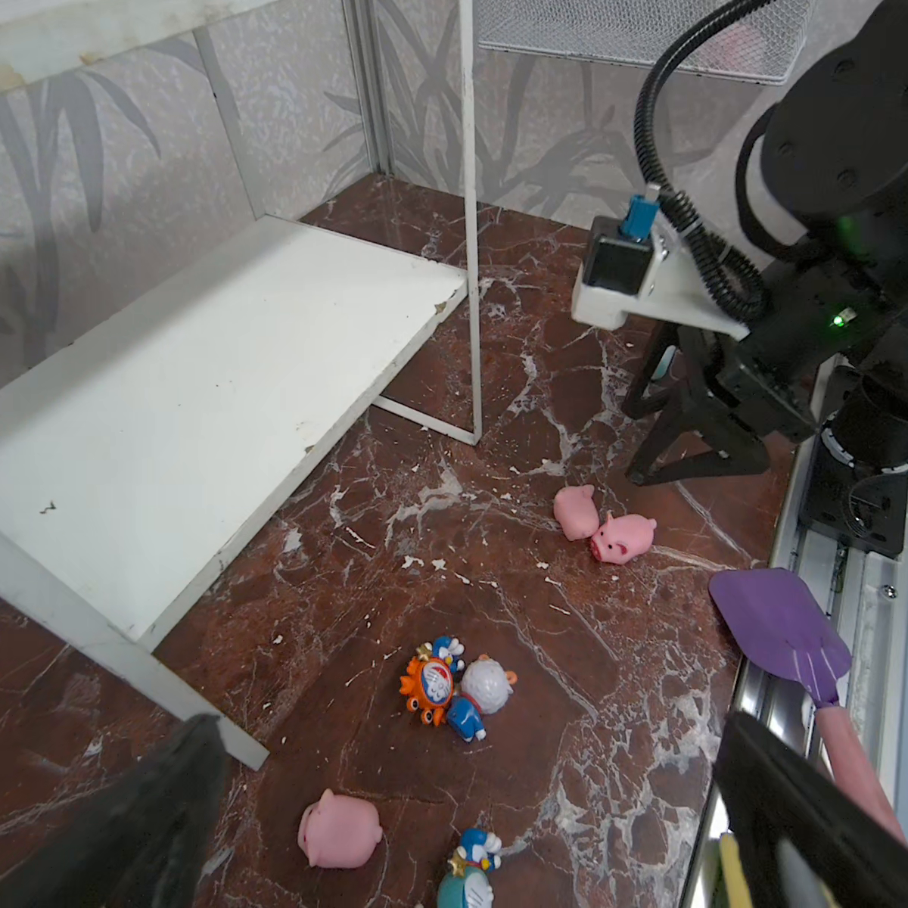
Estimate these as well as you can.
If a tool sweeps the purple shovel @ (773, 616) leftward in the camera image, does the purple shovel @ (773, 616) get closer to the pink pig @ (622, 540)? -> Yes.
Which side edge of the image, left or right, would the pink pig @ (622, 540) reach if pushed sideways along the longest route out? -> Left.
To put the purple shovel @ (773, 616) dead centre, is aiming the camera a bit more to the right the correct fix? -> Yes.
